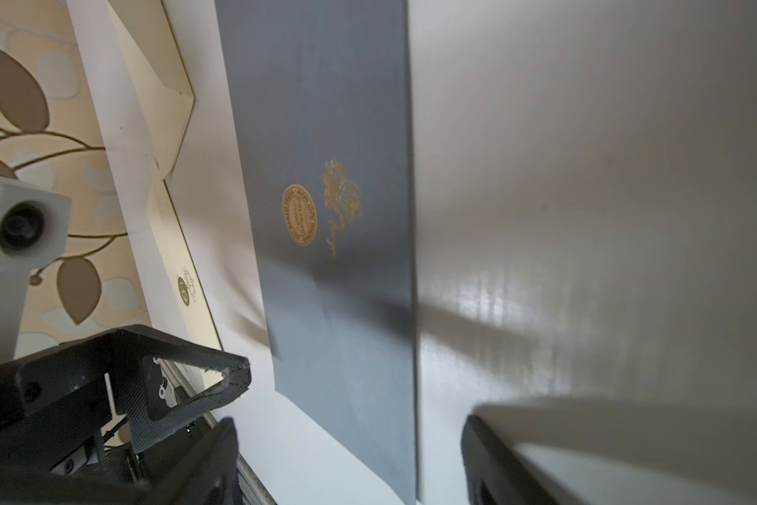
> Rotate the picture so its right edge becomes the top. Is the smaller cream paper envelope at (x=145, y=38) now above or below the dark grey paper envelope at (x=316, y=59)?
Below
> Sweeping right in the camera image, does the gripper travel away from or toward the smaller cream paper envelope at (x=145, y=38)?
Away from
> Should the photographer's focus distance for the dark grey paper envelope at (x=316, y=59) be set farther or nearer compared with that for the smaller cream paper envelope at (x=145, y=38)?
Nearer
